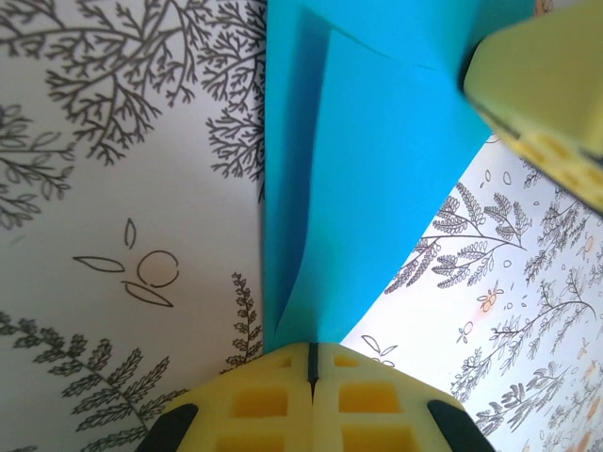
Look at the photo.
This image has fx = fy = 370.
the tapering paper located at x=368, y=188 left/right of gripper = right
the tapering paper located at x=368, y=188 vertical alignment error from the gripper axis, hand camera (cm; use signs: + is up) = 4
